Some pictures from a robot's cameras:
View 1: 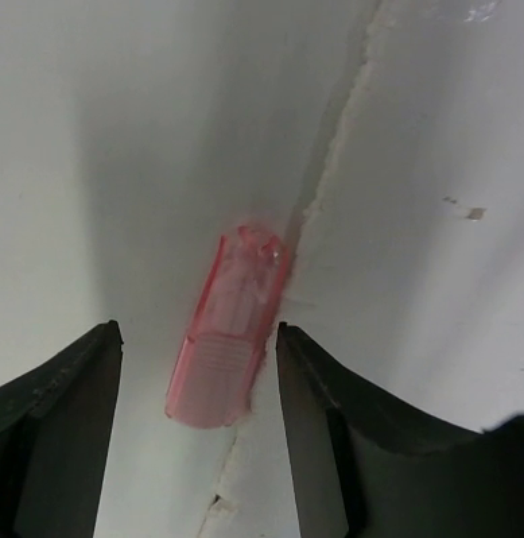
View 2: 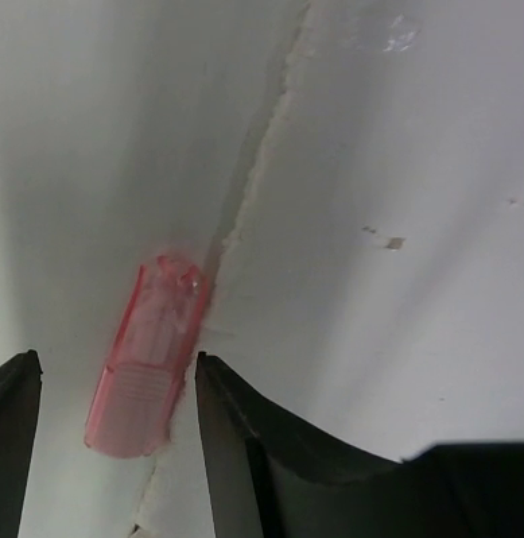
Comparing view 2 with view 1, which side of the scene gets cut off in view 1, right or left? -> right
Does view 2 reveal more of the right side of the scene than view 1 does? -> yes
